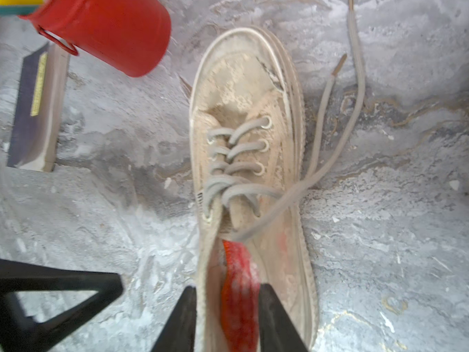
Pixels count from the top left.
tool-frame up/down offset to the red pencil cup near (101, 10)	up 11.3 centimeters
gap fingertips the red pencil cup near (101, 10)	24.7 centimeters
